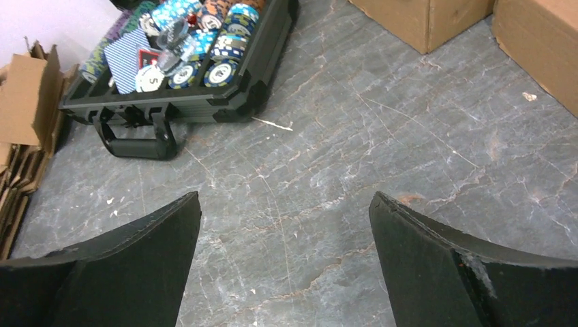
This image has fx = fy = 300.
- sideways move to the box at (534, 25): 18.2 centimeters right
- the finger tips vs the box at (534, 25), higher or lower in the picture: lower
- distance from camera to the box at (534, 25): 21.4 centimeters
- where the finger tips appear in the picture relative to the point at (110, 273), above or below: above
